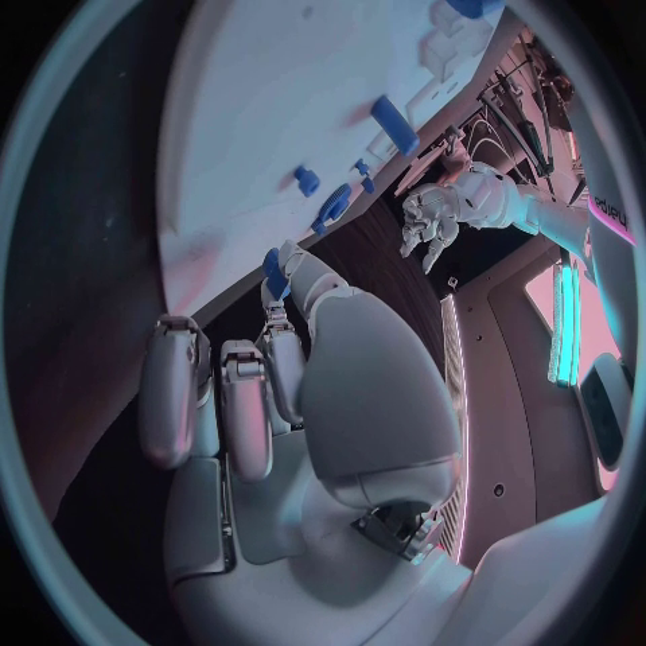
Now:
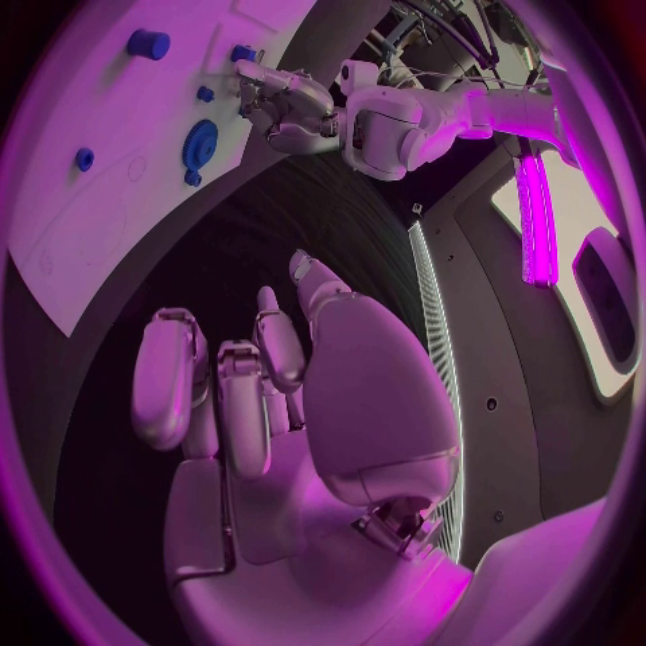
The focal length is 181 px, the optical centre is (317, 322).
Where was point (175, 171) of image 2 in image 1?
[310, 216]
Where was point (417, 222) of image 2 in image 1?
[451, 296]
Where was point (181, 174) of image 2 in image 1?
[311, 220]
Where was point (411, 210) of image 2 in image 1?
[446, 283]
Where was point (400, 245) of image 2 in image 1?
[432, 315]
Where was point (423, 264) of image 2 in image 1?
[451, 338]
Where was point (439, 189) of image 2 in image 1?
[476, 267]
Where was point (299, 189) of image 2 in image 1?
[353, 241]
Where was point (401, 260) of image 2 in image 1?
[432, 330]
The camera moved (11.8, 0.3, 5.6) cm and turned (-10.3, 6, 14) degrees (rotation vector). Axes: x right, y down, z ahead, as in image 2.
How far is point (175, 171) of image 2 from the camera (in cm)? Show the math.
In image 1: (310, 216)
Lens distortion: too large to triangulate
Depth by eye ≈ 16.3 cm
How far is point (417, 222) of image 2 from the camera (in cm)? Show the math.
In image 1: (451, 296)
Lens distortion: too large to triangulate
Depth by eye ≈ 254.2 cm
